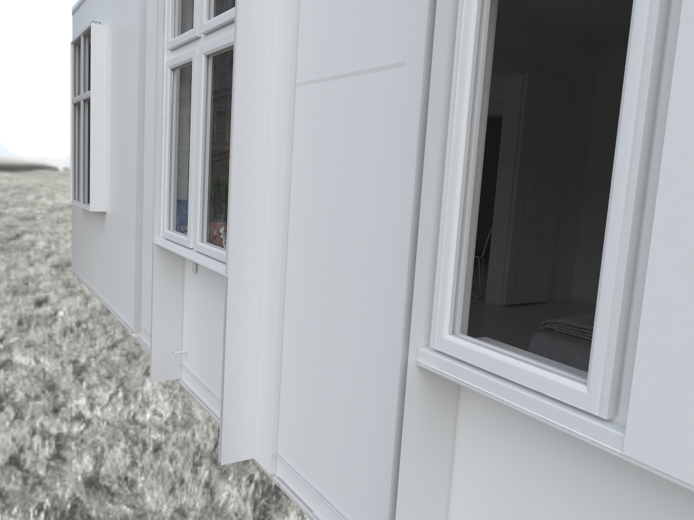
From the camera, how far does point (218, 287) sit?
2944 mm

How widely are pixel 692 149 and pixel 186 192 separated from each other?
2.47 metres

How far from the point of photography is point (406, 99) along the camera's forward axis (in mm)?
1690

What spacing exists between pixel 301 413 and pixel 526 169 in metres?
4.46

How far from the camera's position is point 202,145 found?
2.73 m

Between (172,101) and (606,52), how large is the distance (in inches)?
199

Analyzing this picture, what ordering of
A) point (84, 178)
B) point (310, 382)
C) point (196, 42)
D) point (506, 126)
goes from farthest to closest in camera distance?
point (506, 126), point (84, 178), point (196, 42), point (310, 382)

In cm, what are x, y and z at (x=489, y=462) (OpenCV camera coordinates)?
(34, 49, 145)

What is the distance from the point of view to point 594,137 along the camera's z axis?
21.3 ft

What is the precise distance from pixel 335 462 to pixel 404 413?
0.71 meters

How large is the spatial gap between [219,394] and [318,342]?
3.47 ft

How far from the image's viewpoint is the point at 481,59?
1.31 meters

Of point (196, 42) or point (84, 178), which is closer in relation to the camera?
point (196, 42)

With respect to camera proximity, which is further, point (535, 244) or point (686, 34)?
point (535, 244)

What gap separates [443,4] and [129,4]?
370cm

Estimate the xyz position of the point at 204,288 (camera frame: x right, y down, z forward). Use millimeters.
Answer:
(-739, 157, 3115)

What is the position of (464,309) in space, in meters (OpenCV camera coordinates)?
(0.29, 0.13, 1.50)

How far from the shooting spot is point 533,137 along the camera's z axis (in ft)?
19.7

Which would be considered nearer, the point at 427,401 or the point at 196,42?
the point at 427,401

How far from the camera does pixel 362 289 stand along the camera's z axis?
189 centimetres

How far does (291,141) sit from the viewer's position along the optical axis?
7.42 feet

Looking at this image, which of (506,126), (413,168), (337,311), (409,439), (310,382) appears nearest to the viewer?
(409,439)

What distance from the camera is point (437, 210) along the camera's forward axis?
55.4 inches
